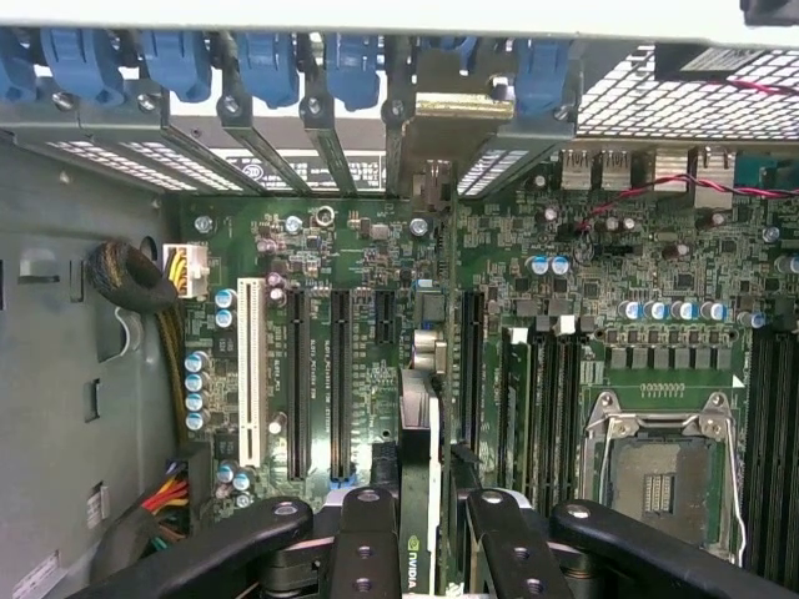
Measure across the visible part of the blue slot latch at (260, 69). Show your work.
Actual size ~ 1.2 cm
Edge pixels: (241, 72), (294, 65)
Size in pixels = sqrt((294 - 241)**2 + (72 - 65)**2) = 53 px
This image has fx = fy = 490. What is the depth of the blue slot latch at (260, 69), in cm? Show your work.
Depth = focal length * actual size / size in pixels = 490 * 1.2 / 53 = 11.1 cm
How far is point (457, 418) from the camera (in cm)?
23.4
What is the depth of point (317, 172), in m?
0.183
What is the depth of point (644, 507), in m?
0.241
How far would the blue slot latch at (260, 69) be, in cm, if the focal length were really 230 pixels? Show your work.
Depth = focal length * actual size / size in pixels = 230 * 1.2 / 53 = 5.2 cm
